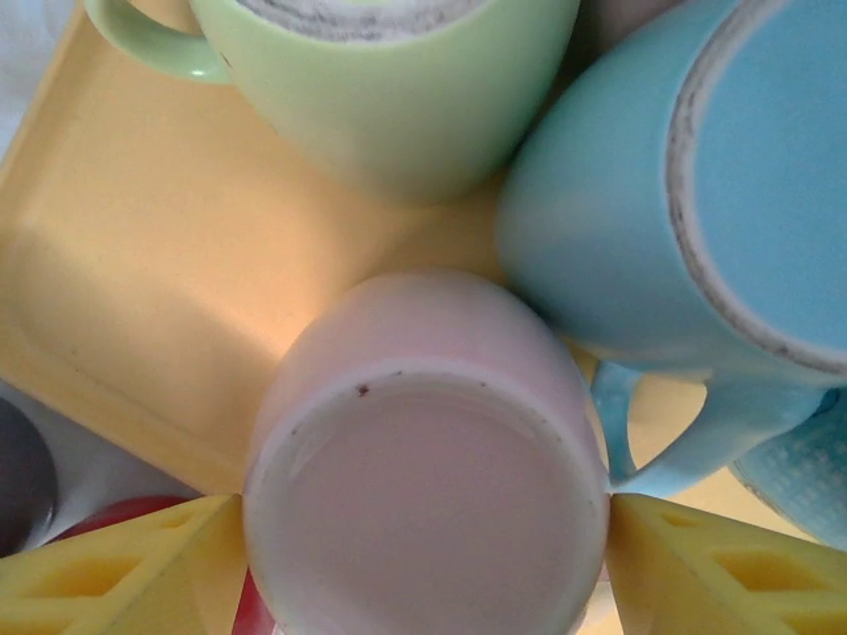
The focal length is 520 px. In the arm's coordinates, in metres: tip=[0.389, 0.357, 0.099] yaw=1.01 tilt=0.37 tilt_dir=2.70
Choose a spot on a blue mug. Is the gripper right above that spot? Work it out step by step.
Blue mug: at (622, 225)
Spot straight below the gripper: (427, 519)
Error right in the image ~ 0.031 m
Error up in the image ~ 0.051 m
Image right, in the arm's axes = (cos(yaw), sin(yaw)) = (cos(1.01), sin(1.01)) = (0.532, 0.847)
Image up, in the arm's axes = (-sin(yaw), cos(yaw)) = (-0.847, 0.532)
Move = error right * image right + error up * image up = 0.031 * (0.532, 0.847) + 0.051 * (-0.847, 0.532) = (-0.027, 0.053) m
Goal = tip + move = (0.389, 0.357) + (-0.027, 0.053) = (0.362, 0.410) m
Length of the move = sqrt((-0.027)**2 + 0.053**2) = 0.059 m
Lined up (within 0.02 m)? 0.059 >= 0.02, so no
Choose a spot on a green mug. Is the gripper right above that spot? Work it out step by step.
Green mug: at (397, 106)
Spot straight below the gripper: (427, 519)
Error right in the image ~ -0.003 m
Error up in the image ~ 0.071 m
Image right, in the arm's axes = (cos(yaw), sin(yaw)) = (cos(1.01), sin(1.01)) = (0.532, 0.847)
Image up, in the arm's axes = (-sin(yaw), cos(yaw)) = (-0.847, 0.532)
Move = error right * image right + error up * image up = -0.003 * (0.532, 0.847) + 0.071 * (-0.847, 0.532) = (-0.062, 0.035) m
Goal = tip + move = (0.389, 0.357) + (-0.062, 0.035) = (0.327, 0.392) m
Length of the move = sqrt((-0.062)**2 + 0.035**2) = 0.071 m
Lined up (within 0.02 m)? 0.071 >= 0.02, so no
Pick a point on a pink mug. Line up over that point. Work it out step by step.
Pink mug: at (424, 490)
Spot straight below the gripper: (427, 519)
Error right in the image ~ 0.001 m
Error up in the image ~ 0.012 m
Image right, in the arm's axes = (cos(yaw), sin(yaw)) = (cos(1.01), sin(1.01)) = (0.532, 0.847)
Image up, in the arm's axes = (-sin(yaw), cos(yaw)) = (-0.847, 0.532)
Move = error right * image right + error up * image up = 0.001 * (0.532, 0.847) + 0.012 * (-0.847, 0.532) = (-0.010, 0.007) m
Goal = tip + move = (0.389, 0.357) + (-0.010, 0.007) = (0.379, 0.364) m
Length of the move = sqrt((-0.010)**2 + 0.007**2) = 0.012 m
Lined up to begin with (within 0.02 m)? 0.012 < 0.02, so yes
